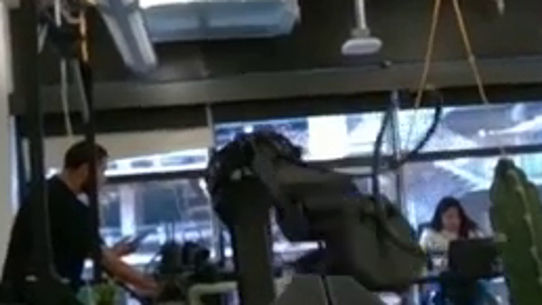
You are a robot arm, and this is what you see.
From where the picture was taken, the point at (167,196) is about 483 cm away.
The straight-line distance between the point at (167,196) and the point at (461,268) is 207 cm.
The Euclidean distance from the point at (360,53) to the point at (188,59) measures 124 cm.
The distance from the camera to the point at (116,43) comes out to 466 cm.
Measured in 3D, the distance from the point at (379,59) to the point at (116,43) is 188 cm.
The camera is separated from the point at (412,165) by 498 cm.
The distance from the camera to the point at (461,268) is 447 cm.
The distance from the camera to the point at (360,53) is 496 cm.
